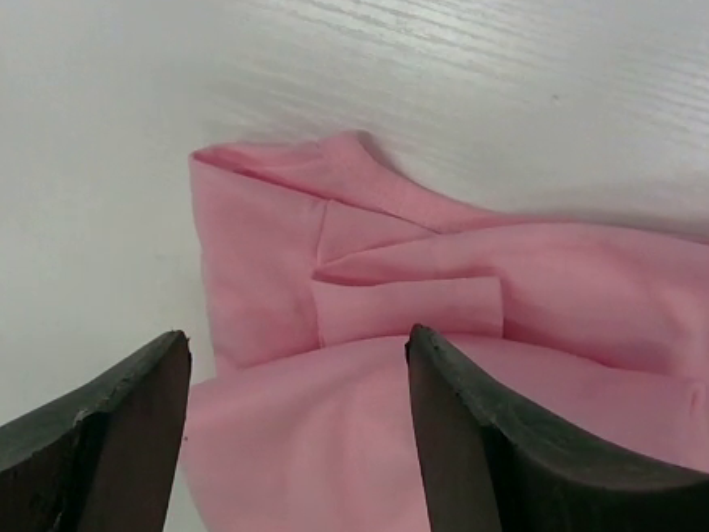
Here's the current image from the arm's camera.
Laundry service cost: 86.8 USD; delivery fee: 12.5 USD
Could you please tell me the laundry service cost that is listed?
86.8 USD

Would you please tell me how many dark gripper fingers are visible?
There are two dark gripper fingers visible.

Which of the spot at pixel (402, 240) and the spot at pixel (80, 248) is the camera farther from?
The spot at pixel (80, 248)

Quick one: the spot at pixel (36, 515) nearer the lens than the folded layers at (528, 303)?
Yes

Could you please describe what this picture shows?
A crumpled, partly folded piece of pink fabric lies on a pale, shiny surface with faint wood-like grain, with two dark gripper fingers reaching in from the bottom of the view.

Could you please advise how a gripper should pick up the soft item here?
Pinch a raised fold of the pink fabric gently and lift it slowly so that it doesn't snag or slip.

